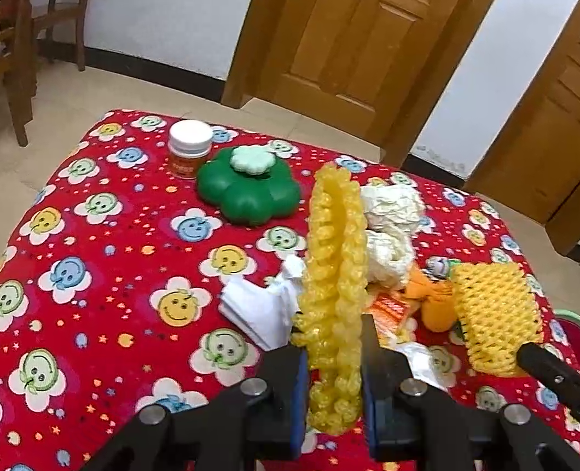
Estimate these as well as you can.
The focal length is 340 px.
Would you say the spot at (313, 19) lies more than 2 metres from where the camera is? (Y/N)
N.
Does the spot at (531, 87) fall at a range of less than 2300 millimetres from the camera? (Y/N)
Y.
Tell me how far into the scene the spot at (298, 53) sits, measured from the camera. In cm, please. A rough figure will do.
From the viewpoint of this photo, the spot at (298, 53) is 157 centimetres away.
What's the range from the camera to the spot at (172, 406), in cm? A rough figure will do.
The camera is separated from the spot at (172, 406) by 16 centimetres.
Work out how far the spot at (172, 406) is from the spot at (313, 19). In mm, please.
The Euclidean distance from the spot at (172, 406) to the spot at (313, 19) measures 1731 millimetres.
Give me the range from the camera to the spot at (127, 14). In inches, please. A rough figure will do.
In camera coordinates, the spot at (127, 14) has a depth of 54 inches.
